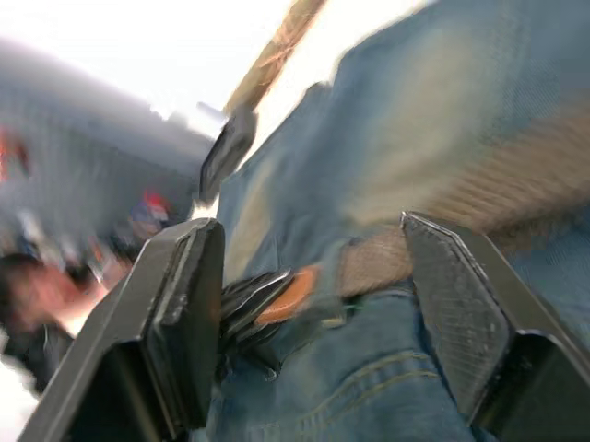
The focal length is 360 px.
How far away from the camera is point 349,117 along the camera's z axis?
327 millimetres

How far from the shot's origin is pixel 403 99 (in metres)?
0.270

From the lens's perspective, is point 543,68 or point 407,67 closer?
point 543,68

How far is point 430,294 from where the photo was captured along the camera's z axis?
0.291 feet

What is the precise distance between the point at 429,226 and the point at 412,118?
18.8cm

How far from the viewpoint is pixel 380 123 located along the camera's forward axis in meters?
0.283

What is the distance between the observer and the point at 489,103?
0.196 metres

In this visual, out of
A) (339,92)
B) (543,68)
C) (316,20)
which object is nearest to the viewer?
(543,68)

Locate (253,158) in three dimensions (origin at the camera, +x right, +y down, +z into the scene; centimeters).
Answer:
(-5.9, -8.7, 54.1)

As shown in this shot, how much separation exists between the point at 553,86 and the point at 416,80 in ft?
0.368

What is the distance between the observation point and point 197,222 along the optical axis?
8.8cm

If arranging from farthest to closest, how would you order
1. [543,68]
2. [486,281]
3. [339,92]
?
[339,92], [543,68], [486,281]

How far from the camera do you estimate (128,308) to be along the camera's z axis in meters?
0.061

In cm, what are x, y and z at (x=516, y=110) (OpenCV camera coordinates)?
(11.1, -5.2, 17.6)

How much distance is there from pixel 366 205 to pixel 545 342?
0.655ft

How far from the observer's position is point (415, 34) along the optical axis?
289 mm

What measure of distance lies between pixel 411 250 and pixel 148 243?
0.070 meters

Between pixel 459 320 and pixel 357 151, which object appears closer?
pixel 459 320

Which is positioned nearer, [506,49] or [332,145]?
[506,49]

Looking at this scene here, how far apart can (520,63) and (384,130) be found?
101 mm

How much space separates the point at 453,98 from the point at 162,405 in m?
0.230

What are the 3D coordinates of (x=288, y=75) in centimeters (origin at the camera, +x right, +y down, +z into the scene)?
(-0.8, -23.1, 58.5)

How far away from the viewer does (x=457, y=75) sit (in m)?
0.228
